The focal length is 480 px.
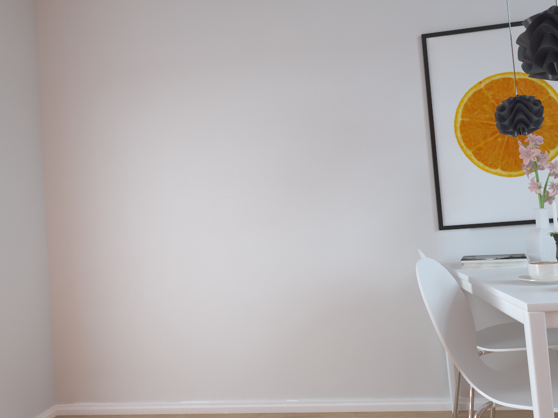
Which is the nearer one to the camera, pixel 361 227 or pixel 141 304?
pixel 361 227

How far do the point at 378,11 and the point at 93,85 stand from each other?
5.59 feet

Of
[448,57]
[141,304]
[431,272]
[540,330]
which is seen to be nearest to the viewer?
[540,330]

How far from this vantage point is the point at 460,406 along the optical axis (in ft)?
8.16

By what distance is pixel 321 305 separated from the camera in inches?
104

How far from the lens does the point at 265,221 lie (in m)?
2.71

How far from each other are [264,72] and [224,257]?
3.51ft

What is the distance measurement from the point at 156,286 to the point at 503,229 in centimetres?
192

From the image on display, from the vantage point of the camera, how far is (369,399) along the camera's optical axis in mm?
2584

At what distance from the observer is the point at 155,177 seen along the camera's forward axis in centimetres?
282

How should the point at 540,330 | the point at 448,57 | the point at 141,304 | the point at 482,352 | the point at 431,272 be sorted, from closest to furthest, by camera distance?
the point at 540,330
the point at 431,272
the point at 482,352
the point at 448,57
the point at 141,304

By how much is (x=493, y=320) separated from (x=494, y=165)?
803 millimetres

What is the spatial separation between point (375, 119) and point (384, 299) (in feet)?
3.20

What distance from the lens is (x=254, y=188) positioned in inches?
107

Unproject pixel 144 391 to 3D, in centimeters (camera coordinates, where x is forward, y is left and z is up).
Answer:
(279, 69, -109)

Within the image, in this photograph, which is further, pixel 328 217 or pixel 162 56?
pixel 162 56

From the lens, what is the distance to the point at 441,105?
2.56m

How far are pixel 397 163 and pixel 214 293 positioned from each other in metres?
1.24

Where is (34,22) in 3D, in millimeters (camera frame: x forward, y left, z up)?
(2977, 1418, 1118)

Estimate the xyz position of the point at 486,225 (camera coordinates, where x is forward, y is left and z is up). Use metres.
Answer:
(2.50, -1.15, -0.11)

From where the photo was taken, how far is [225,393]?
2712mm

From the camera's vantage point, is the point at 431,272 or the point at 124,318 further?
the point at 124,318

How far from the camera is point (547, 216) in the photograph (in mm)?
2102
